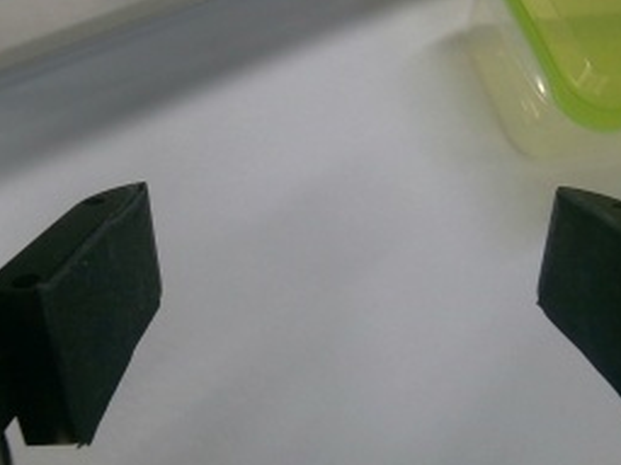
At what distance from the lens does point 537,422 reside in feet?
0.619

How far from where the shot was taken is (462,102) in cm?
25.0

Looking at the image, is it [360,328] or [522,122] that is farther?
[522,122]

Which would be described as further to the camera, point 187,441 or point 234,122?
point 234,122

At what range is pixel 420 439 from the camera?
179mm

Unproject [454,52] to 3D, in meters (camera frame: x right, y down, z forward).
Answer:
(0.073, -0.091, 0.264)

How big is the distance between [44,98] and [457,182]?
0.174 meters

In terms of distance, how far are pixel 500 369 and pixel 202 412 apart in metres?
0.109

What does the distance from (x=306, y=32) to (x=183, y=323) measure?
0.150m

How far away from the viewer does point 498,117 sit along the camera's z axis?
0.250 m

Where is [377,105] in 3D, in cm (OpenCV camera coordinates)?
(3.0, -5.8, 23.9)

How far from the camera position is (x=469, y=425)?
18.4 cm

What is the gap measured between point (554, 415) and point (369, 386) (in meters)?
0.070

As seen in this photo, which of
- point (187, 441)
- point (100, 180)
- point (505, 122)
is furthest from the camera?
point (505, 122)

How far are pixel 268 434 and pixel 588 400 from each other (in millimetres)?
121

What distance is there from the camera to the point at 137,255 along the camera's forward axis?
9.4cm

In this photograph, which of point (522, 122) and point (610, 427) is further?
point (522, 122)

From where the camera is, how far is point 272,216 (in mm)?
205

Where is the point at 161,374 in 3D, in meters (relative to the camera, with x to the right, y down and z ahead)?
(-0.049, 0.046, 0.173)

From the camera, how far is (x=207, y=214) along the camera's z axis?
0.200 m

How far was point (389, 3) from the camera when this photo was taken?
26.9 centimetres

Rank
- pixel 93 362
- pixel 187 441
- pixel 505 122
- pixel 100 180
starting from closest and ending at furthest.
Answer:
pixel 93 362, pixel 187 441, pixel 100 180, pixel 505 122
